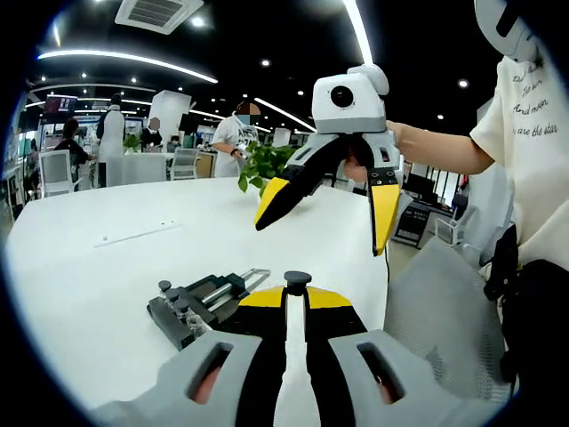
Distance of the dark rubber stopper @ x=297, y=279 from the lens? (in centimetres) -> 11.7 centimetres
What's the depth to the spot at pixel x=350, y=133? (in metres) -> 0.181 metres
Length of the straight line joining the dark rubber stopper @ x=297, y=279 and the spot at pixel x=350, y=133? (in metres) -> 0.152 metres
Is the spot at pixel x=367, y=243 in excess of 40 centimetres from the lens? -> Yes
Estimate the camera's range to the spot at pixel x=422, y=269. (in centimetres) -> 30.3 centimetres
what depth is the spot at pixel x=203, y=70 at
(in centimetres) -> 281.8 centimetres
